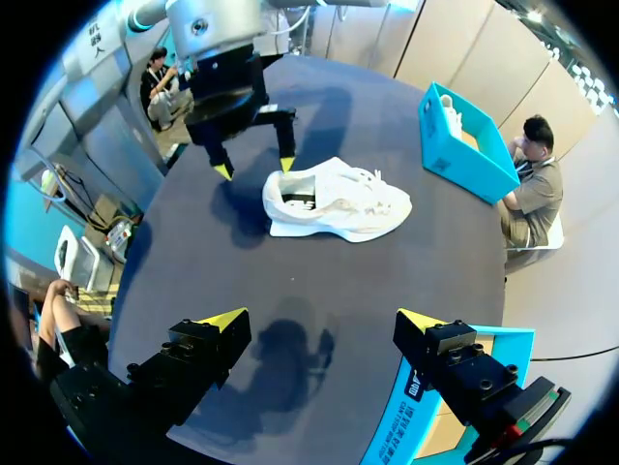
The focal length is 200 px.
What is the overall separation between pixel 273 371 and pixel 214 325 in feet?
0.93

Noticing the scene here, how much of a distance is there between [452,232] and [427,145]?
0.25 metres

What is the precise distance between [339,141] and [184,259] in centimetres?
45.7

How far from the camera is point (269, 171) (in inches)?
16.83

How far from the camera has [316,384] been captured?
0.969 ft

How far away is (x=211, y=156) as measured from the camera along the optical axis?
243mm

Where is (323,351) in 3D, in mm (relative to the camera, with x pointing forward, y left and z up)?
(319, 0, -197)

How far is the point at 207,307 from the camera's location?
1.037 feet

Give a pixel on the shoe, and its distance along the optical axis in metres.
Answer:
(338, 203), 0.298 metres

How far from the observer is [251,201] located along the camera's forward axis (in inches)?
15.69

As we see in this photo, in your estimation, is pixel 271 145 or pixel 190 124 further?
pixel 271 145

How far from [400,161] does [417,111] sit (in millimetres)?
334

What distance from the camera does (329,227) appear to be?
13.93 inches

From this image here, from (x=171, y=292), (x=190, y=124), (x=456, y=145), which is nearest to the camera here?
(x=190, y=124)

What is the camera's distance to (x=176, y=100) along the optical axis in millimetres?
1363

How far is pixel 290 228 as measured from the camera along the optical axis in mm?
366

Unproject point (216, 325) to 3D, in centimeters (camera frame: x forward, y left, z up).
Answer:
(8.5, 5.3, -4.4)

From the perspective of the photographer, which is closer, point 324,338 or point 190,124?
point 190,124
